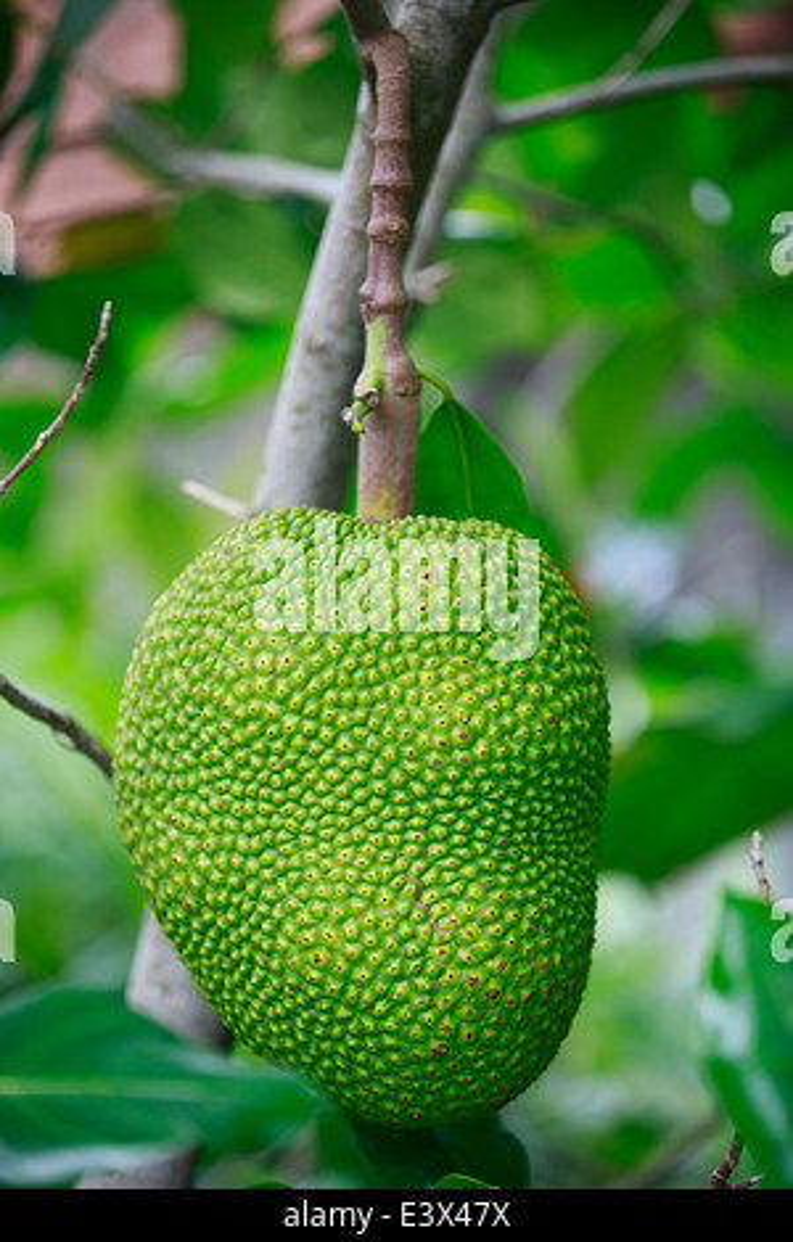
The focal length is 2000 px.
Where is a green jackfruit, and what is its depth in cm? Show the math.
Location: (371, 802)
Endpoints: (307, 511), (440, 1119)
Span in the image = sqrt((440 - 307)^2 + (1119 - 511)^2) = 622 px
Actual span: about 29.9 cm
Depth = focal length * actual span / span in the image = 2000 * 29.9 / 622 = 96.1 cm
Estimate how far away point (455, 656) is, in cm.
96.5
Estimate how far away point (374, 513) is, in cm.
102.8
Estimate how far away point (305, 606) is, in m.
0.973
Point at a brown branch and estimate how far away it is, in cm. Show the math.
Location: (389, 302)
Endpoints: (384, 519), (389, 33)
Span in the image = sqrt((389 - 384)^2 + (519 - 33)^2) = 486 px
Actual span: about 24.1 cm
Depth = focal length * actual span / span in the image = 2000 * 24.1 / 486 = 99.2 cm
